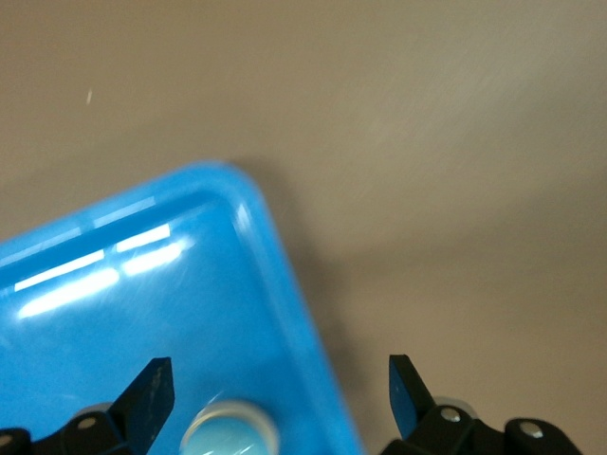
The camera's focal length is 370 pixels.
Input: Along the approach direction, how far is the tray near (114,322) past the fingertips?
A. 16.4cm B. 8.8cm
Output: B. 8.8cm
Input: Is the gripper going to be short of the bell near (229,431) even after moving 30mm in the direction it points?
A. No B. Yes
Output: B. Yes
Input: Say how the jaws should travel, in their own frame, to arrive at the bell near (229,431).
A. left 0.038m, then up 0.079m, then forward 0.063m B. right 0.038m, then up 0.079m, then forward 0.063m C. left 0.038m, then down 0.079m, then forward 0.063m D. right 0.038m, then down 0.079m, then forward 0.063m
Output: C. left 0.038m, then down 0.079m, then forward 0.063m
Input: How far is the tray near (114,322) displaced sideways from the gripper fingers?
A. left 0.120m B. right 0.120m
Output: A. left 0.120m
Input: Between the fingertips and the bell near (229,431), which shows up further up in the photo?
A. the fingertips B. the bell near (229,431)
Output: A. the fingertips
